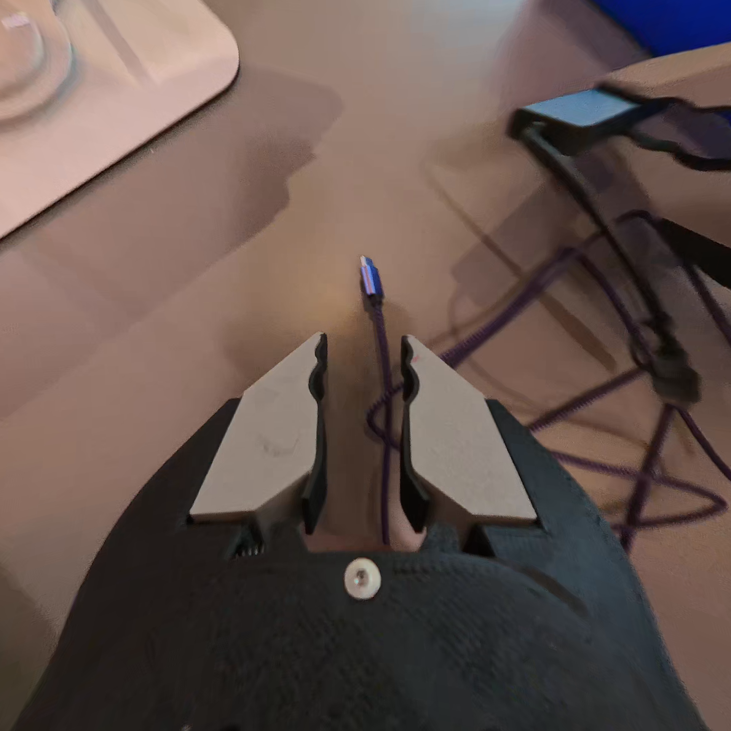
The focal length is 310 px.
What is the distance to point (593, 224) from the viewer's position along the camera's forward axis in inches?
7.93

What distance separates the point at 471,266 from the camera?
187 mm

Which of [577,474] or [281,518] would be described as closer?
[281,518]

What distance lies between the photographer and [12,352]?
0.15 meters

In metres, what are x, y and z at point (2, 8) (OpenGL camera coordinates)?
(-0.189, 0.185, -0.159)

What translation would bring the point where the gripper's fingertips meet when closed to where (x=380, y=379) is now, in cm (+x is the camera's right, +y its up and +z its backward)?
(0.9, -2.3, -2.0)

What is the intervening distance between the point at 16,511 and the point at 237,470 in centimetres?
15.6

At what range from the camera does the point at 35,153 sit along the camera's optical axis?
160mm

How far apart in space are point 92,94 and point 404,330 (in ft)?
0.70

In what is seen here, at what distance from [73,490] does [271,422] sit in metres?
0.14

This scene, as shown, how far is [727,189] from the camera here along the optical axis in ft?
0.42

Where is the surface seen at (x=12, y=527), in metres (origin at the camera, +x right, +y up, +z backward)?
(-0.163, -0.075, -0.142)

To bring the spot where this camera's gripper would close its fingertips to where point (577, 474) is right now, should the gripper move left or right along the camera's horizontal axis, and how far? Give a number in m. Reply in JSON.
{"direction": "right", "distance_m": 0.124}

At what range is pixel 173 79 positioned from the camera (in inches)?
6.87

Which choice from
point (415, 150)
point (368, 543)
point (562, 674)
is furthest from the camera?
point (415, 150)

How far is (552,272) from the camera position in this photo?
0.19 metres

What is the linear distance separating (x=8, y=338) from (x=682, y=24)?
17.55 inches

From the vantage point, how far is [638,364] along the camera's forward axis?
0.19 meters

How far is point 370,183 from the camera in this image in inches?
7.32

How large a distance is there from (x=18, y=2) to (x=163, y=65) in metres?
0.08

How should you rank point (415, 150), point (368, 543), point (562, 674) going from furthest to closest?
point (415, 150)
point (368, 543)
point (562, 674)

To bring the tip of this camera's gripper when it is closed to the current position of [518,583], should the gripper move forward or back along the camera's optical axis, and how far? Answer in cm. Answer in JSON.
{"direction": "back", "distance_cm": 10.3}

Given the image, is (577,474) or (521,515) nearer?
(521,515)

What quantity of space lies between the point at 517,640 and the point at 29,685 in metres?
0.22

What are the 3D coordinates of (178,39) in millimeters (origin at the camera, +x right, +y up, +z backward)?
(-109, 190, -178)

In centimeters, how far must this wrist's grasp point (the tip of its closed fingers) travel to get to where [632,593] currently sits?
12.3

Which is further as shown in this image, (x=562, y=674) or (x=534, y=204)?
(x=534, y=204)
